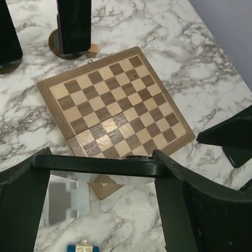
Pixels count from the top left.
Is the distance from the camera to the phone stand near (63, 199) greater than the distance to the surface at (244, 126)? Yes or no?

yes

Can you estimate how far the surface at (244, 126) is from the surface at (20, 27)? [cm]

They're about 52.7 cm apart.

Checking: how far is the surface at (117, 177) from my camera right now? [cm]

It's roughly 12.1 cm from the lens.

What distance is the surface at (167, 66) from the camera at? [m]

About 0.606 m.

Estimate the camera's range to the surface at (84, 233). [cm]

The surface at (84, 233) sits about 40.3 cm away.

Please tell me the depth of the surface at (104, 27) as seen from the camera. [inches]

I'd estimate 22.6 in.

